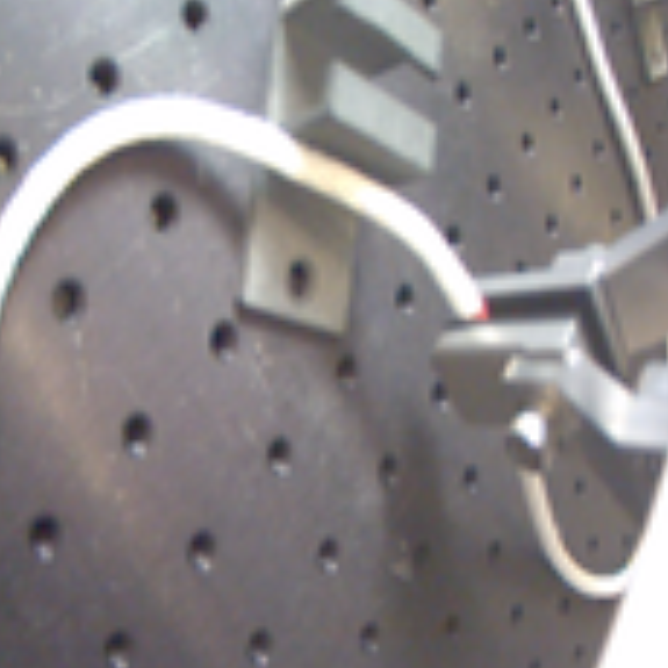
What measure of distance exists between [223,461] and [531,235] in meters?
0.122

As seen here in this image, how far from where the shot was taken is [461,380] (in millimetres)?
132

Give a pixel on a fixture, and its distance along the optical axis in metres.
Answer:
[310,258], 0.139 metres

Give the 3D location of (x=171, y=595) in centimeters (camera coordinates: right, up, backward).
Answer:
(-3.4, -4.1, -11.9)

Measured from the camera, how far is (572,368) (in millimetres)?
101

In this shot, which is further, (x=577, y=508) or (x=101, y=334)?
(x=577, y=508)

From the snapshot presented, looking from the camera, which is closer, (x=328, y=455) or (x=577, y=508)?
(x=328, y=455)

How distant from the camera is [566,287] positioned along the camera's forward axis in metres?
0.119

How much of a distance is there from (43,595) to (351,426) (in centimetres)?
7.8

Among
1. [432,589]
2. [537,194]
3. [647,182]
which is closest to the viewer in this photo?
[432,589]

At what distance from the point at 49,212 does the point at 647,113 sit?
0.879ft

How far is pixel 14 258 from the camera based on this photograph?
95 millimetres

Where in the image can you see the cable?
[142,119]

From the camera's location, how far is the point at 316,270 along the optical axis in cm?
14.0

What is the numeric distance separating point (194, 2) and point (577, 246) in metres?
0.156

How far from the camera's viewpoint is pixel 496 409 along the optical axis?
0.127m

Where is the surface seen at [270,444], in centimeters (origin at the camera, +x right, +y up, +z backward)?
(-1.5, -2.0, -14.3)

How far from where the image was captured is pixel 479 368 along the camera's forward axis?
12.6 centimetres

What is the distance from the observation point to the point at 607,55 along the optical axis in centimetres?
23.9
